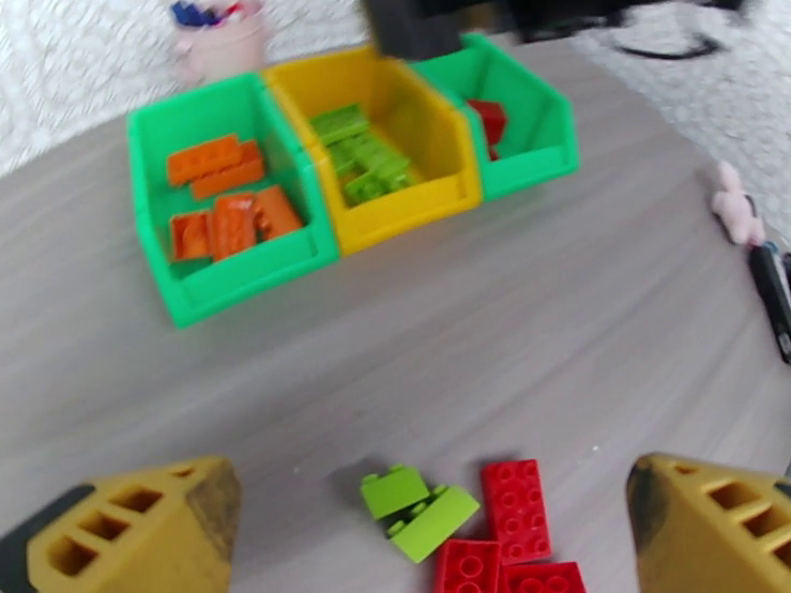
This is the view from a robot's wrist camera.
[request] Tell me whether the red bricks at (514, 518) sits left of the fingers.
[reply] nope
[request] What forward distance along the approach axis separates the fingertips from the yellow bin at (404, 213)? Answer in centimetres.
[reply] 23.9 cm
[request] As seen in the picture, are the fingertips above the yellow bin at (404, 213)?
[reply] nope
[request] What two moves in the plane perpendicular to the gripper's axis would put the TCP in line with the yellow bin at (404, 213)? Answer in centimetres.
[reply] left: 1.5 cm and down: 2.3 cm
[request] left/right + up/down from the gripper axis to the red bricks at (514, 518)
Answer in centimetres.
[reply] right: 4.9 cm and down: 14.0 cm
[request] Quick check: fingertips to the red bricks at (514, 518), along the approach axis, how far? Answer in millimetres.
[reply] 74 mm
